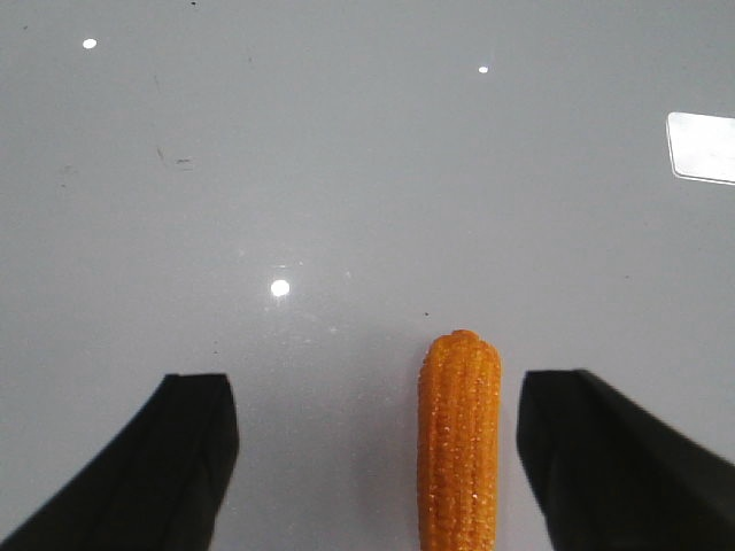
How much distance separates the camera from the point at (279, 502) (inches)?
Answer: 12.6in
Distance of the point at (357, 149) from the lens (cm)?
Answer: 47.1cm
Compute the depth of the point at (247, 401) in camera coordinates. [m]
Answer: 0.351m
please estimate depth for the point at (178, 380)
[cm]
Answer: 10.7cm
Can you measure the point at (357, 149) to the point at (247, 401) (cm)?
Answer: 22.6cm
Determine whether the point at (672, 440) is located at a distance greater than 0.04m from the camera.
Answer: yes
